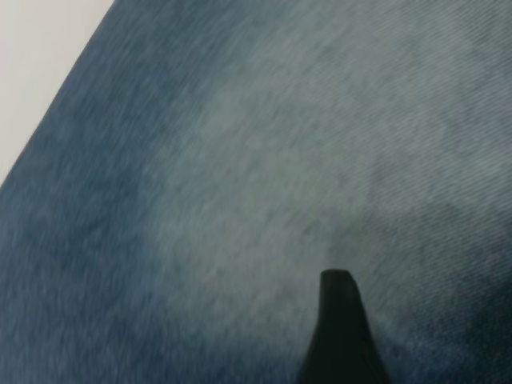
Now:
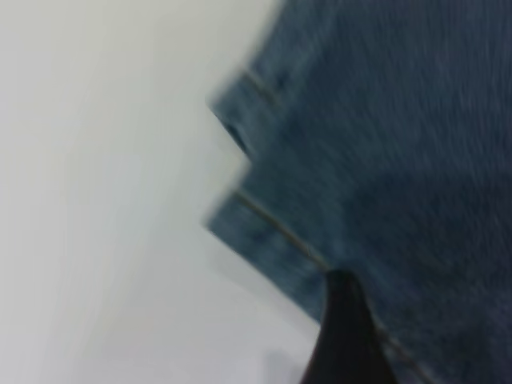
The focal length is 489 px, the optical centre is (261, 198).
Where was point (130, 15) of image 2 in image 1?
[13, 116]
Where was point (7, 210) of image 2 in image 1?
out of view
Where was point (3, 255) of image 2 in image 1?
out of view
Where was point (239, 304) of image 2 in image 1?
out of view
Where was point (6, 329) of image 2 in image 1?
out of view
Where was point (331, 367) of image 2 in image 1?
on the gripper
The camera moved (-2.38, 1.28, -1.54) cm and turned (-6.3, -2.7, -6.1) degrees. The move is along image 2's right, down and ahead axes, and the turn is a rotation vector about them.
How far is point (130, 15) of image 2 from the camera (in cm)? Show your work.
Same point in image 1: (13, 116)
Lens distortion: small
Without the rotation = (13, 116) rotated by (6.3, 2.7, 6.1) degrees = (48, 37)
Shift in x = 48 - 130 = -82 px
Pixels from centre = 48 - 261 = -213 px
Depth = (focal length × move right - pixels from centre × move ahead) / shift = (489 × (-2.38) - (-213) × (-1.54)) / (-82) = (-1163.82 - 328.02) / (-82) = -1491.84 / (-82) = 18.2 cm
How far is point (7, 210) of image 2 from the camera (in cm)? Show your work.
Same point in image 1: out of view, so can't triangulate
Estimated depth ≈ 19.4 cm
